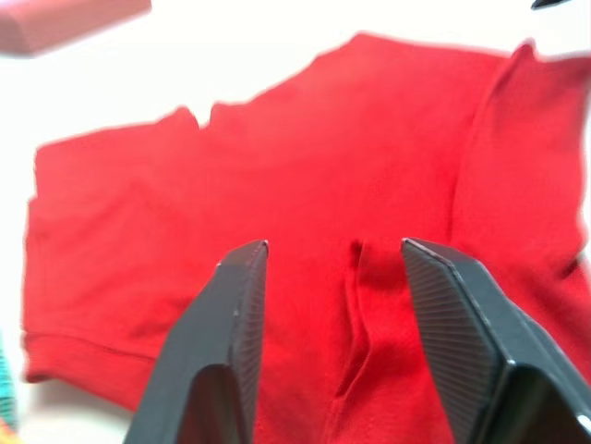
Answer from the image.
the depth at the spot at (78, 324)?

17.2 cm

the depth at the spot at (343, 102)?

31.6 cm

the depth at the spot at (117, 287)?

18.8 cm

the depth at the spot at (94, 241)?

21.9 cm

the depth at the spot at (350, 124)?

28.6 cm

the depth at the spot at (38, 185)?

27.3 cm

